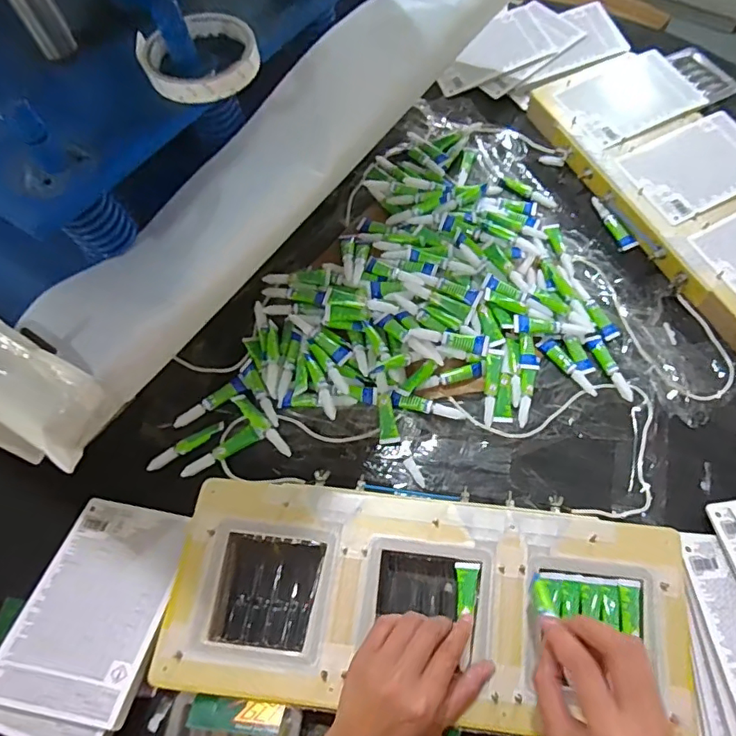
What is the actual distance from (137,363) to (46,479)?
24.3 cm

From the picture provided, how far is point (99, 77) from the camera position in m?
0.465

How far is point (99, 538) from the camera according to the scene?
20.43 inches

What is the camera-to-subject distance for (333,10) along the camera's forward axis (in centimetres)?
51.8

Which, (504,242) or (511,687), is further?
(504,242)

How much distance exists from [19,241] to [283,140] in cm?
26.6

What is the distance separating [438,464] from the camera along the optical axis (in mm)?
524

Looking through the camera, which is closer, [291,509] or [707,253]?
[291,509]

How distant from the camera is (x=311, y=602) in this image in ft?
1.486

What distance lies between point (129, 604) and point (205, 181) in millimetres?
369

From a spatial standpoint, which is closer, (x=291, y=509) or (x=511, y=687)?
(x=511, y=687)

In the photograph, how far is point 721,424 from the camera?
510mm

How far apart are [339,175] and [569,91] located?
14.63 inches

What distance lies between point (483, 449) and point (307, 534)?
18.7cm

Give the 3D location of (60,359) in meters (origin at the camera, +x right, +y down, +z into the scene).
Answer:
(-0.223, -0.006, 0.416)

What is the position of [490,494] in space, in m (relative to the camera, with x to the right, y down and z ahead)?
(0.120, 0.123, 0.508)

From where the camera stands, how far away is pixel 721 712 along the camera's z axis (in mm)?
390

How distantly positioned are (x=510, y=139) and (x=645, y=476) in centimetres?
46.3

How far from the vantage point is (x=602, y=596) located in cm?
42.9

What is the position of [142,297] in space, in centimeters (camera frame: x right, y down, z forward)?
(-17.3, -5.5, 43.8)

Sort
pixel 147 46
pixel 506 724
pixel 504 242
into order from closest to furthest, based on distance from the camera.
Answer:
1. pixel 506 724
2. pixel 147 46
3. pixel 504 242

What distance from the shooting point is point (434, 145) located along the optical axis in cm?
69.2

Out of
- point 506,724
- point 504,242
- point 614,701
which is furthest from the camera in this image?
point 504,242
